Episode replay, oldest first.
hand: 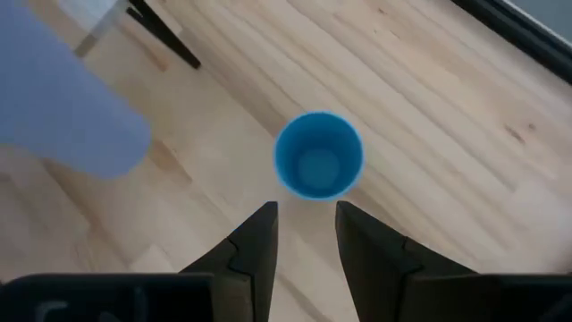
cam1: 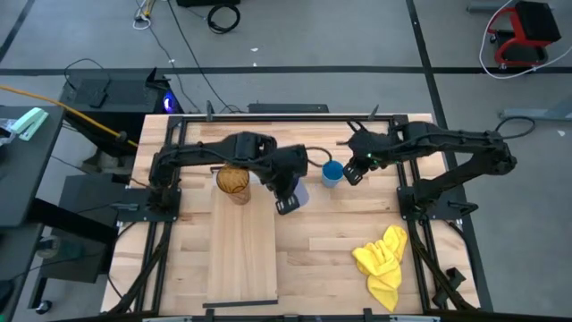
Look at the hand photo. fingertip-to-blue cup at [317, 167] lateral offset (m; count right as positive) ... 0.03
